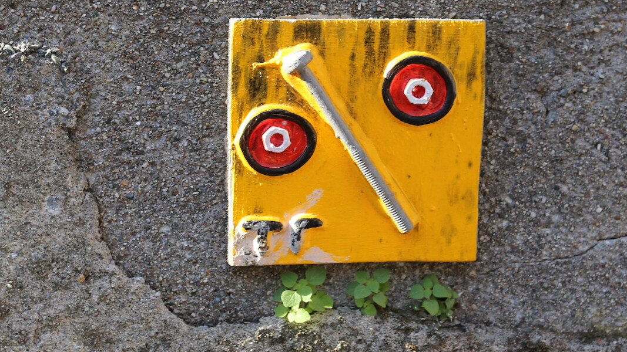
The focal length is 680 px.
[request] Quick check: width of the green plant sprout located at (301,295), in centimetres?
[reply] 2.1cm
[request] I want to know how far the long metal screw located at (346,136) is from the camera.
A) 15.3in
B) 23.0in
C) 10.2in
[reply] C
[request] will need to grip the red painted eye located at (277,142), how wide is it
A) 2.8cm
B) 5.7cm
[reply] A
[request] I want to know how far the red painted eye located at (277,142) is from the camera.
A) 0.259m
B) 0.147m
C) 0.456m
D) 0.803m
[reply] A
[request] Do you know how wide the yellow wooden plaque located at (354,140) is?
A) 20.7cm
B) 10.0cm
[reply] B
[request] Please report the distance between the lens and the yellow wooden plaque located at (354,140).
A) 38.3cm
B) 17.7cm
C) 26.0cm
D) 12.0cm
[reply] C
